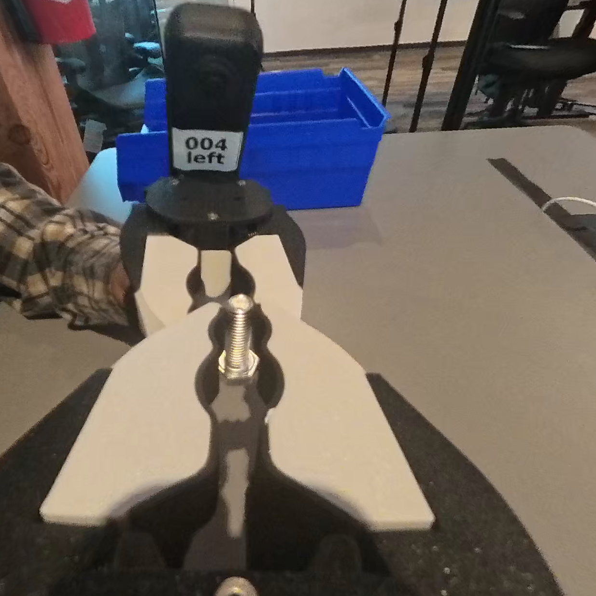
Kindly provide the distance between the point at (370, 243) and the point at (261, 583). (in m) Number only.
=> 0.415
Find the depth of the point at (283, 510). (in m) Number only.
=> 0.067
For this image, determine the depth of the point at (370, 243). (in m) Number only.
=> 0.444
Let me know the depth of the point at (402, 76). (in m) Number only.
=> 4.009
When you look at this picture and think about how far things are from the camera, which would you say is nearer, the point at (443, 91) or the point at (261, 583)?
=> point at (261, 583)
